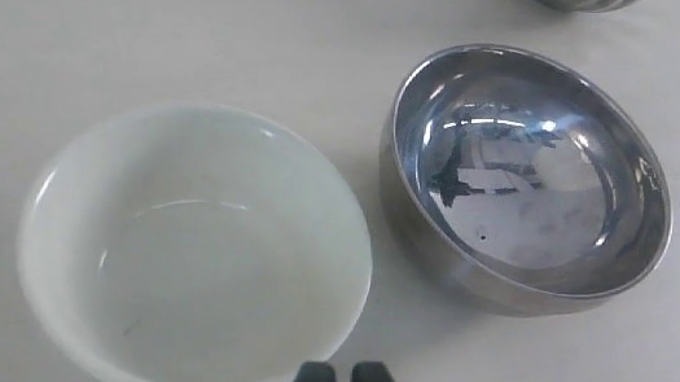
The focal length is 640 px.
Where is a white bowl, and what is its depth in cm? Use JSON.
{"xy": [193, 253], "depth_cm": 28.2}
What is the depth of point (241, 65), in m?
0.358
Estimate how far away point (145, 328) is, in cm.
26.2
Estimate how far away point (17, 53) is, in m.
0.327
